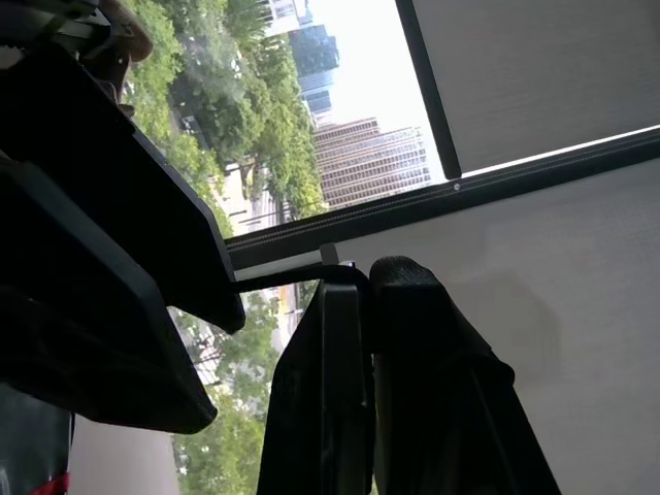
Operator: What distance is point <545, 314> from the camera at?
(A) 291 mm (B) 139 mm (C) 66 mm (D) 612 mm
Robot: (D) 612 mm
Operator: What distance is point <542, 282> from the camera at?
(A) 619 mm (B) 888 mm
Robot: (A) 619 mm
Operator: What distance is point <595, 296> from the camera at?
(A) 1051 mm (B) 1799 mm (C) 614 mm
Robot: (C) 614 mm
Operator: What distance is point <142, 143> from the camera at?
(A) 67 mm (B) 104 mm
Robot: (B) 104 mm
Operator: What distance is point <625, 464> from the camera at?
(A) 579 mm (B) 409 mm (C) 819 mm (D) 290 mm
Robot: (A) 579 mm
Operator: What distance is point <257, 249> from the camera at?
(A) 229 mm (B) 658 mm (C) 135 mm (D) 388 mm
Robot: (B) 658 mm
